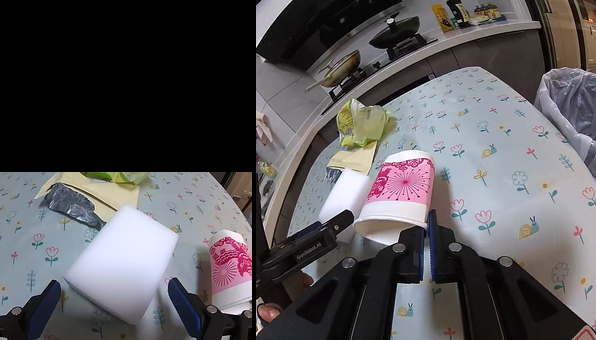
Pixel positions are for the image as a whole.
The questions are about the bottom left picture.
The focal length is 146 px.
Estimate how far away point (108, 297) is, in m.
0.102
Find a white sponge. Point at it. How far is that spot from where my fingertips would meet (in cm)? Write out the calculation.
Where the fingertips would meet: pixel (112, 276), depth ≈ 13.1 cm
White sponge: pixel (122, 262), depth ≈ 11.5 cm
Ahead = object depth − fingertip depth = 11.5 − 13.1 = -1.6 cm
Right of the fingertips ≈ 0.8 cm
Down from the fingertips ≈ -1.5 cm
Total distance = √(ahead² + right² + down²) = √((-1.6)² + 0.8² + (-1.5)²) = 2.3 cm
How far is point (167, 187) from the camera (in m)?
0.248
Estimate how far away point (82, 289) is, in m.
0.104
